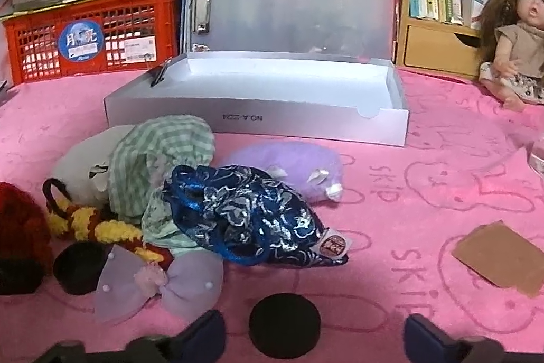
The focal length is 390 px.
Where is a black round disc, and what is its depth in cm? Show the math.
Position in the image: (285, 319)
Edge pixels: (249, 326), (320, 326)
Size in pixels = 320 - 249 = 71 px
True size: about 3.3 cm
Depth = focal length * true size / size in pixels = 390 * 3.3 / 71 = 18.1 cm
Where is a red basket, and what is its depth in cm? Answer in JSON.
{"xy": [124, 31], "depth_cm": 55.5}
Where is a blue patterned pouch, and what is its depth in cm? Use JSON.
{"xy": [236, 212], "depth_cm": 16.2}
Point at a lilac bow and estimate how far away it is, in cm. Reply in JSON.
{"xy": [189, 288], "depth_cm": 17.8}
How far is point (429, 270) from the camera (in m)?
0.217
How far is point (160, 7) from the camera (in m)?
0.533
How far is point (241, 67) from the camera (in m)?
0.523
